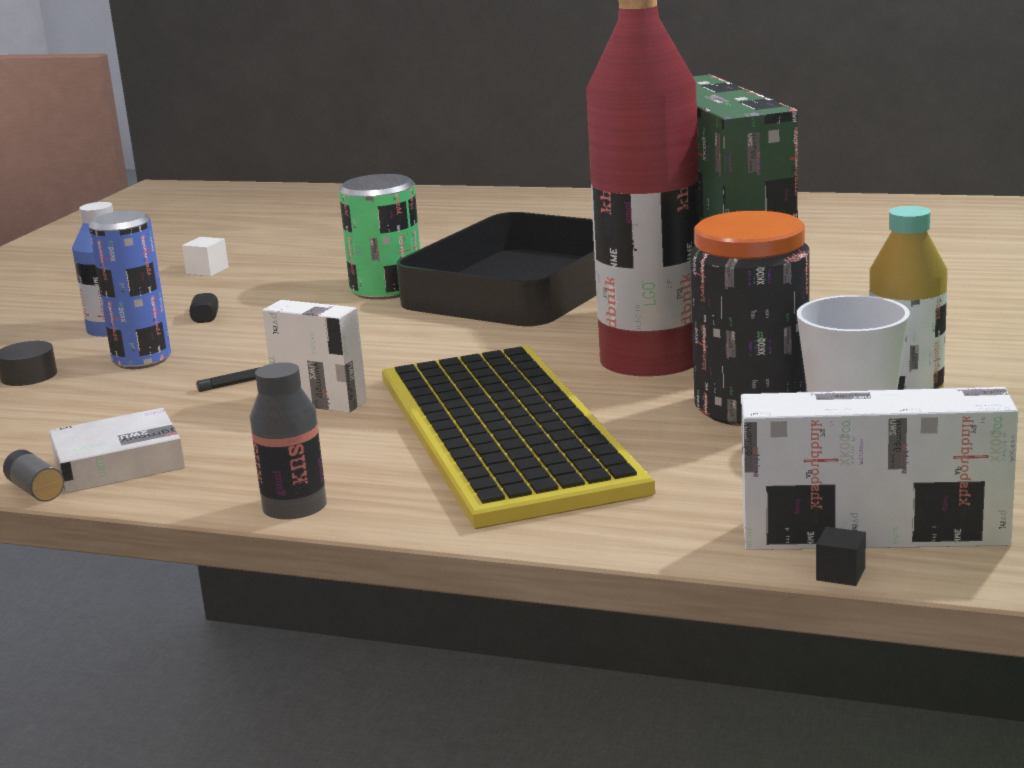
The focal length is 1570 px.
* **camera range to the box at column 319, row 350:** 1.26 m.
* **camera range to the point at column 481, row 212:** 1.83 m.
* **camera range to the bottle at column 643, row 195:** 1.25 m.
